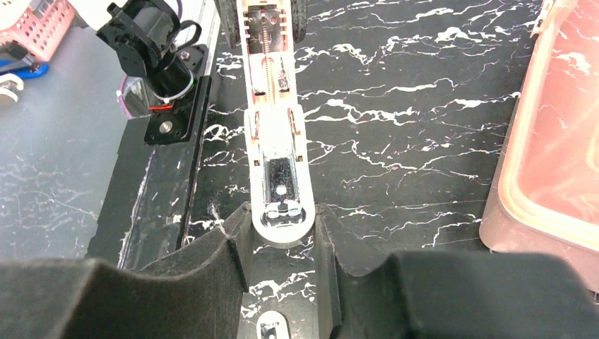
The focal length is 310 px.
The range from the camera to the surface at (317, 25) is 19.4 inches.
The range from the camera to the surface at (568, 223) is 7.0 inches.
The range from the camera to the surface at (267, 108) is 5.5 inches.
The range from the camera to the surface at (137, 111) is 18.9 inches.
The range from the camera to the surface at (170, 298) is 1.2 inches.
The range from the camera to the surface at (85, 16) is 13.6 inches.
